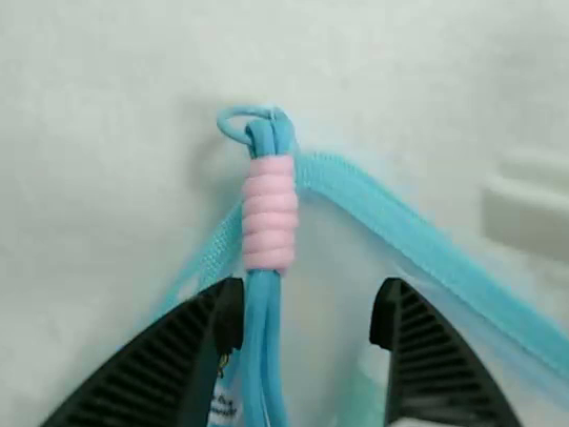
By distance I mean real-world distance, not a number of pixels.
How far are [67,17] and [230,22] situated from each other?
58 mm

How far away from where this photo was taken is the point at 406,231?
17.6 cm

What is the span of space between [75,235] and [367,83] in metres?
0.122

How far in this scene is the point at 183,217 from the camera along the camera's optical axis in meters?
0.176

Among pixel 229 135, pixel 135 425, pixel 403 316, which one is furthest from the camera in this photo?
pixel 229 135

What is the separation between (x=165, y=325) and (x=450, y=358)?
6.3cm

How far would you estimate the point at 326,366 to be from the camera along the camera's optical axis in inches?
7.13

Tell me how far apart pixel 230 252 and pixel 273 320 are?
0.121 ft

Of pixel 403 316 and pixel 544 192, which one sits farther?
pixel 544 192

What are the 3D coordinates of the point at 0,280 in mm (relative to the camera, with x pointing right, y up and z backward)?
(-107, -25, -175)

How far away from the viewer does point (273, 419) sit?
0.142 meters

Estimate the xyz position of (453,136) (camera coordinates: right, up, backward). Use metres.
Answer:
(0.062, 0.028, -0.178)

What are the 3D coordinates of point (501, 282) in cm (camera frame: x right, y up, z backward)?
(8.1, -2.6, -18.1)

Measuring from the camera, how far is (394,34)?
0.175 metres

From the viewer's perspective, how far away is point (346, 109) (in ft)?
0.578

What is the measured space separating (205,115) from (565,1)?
0.447 ft

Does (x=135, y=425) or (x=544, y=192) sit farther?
(x=544, y=192)

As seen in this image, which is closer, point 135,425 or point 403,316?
point 135,425

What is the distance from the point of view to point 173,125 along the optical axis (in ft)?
0.571

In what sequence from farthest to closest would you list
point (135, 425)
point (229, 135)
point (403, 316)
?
point (229, 135) > point (403, 316) > point (135, 425)

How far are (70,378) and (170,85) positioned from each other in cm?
11.7

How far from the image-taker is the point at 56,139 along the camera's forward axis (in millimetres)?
173

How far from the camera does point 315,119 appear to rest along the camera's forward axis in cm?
17.6
